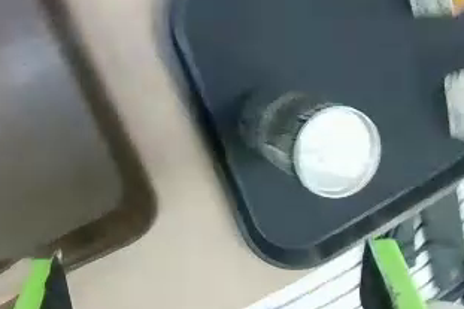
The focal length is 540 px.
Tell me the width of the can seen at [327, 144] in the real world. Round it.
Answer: I'd estimate 5 centimetres.
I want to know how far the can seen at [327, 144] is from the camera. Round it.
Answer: Somewhere near 29 centimetres.
